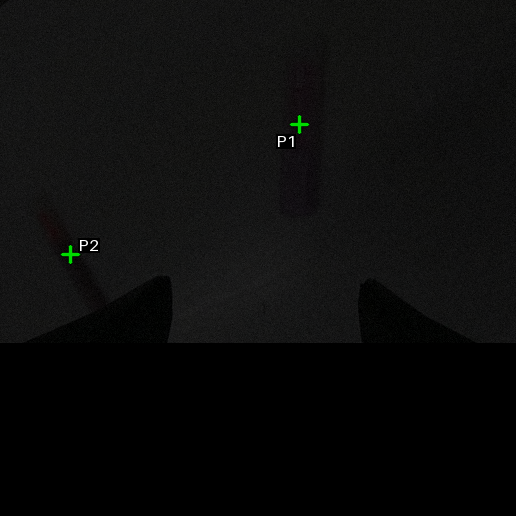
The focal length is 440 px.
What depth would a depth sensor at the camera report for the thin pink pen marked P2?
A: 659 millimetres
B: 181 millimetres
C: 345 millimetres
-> C
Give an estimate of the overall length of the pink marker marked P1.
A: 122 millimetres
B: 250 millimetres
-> A
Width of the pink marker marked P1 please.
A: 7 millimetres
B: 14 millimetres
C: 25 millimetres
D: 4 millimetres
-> C
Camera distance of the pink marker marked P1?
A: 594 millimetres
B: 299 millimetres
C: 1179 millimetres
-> B
